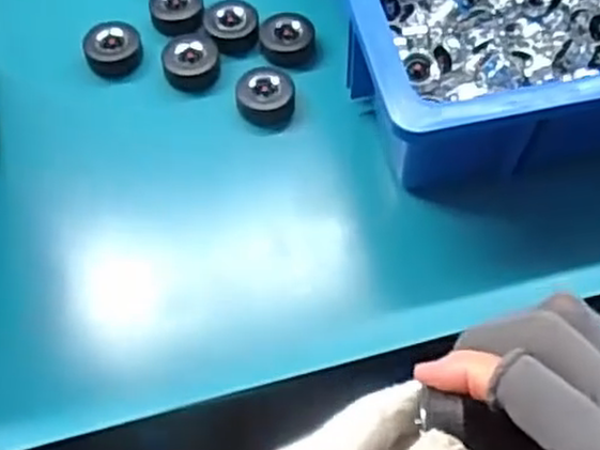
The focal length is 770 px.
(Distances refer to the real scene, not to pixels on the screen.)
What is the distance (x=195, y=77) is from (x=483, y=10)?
19.8 cm

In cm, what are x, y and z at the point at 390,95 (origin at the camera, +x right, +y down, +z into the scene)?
(4.6, -6.6, 38.9)

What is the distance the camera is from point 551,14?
50.9 cm

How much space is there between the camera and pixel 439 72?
0.436m

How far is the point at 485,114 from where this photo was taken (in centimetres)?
38.7

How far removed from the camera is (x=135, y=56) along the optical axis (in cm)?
51.4

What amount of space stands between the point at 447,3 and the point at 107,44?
0.749 feet

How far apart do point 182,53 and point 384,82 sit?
0.554ft

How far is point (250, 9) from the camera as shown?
0.526 metres

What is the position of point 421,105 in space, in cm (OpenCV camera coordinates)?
(6.2, -6.1, 39.0)

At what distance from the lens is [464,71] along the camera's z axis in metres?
0.437

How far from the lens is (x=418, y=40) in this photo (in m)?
0.452

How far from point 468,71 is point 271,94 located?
0.416 feet

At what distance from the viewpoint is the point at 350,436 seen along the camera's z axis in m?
0.328

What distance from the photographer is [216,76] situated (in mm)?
512

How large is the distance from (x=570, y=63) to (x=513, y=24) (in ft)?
0.216

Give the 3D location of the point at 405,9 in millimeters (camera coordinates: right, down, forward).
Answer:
(68, -139, 491)
